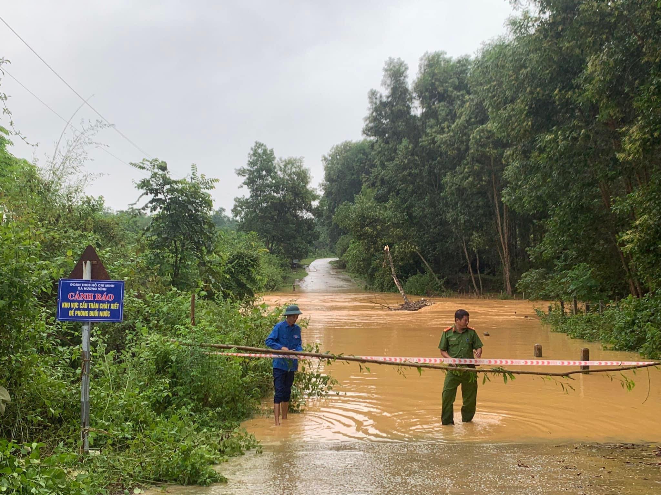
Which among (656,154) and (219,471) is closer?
(219,471)

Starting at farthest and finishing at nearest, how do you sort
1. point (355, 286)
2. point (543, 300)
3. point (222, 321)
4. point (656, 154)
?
point (355, 286) > point (543, 300) > point (656, 154) > point (222, 321)

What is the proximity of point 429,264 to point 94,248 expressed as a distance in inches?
1545

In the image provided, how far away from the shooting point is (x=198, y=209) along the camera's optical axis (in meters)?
14.0

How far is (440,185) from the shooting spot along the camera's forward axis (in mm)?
39781

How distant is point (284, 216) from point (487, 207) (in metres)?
31.0

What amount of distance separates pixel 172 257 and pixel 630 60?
12.4 metres

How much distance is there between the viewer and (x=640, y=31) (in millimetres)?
14062

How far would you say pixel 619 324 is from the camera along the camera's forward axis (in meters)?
14.8

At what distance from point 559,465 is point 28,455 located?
16.7 feet

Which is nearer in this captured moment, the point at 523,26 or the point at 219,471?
the point at 219,471

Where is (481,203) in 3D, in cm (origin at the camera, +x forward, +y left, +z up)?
(3462, -913, 266)

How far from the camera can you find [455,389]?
784cm

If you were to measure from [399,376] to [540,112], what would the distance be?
38.4 ft

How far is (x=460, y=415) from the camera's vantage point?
851 centimetres

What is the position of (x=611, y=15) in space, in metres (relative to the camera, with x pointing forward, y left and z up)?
(14.79, -7.24, 5.98)

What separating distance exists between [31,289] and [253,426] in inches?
145

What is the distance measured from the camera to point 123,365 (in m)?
7.14

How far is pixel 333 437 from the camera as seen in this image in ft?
24.5

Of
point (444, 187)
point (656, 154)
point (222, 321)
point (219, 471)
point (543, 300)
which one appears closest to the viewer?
point (219, 471)

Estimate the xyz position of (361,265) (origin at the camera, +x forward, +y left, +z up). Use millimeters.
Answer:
(46531, -2527, -1427)

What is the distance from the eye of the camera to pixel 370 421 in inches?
329

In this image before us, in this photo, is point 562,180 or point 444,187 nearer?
point 562,180
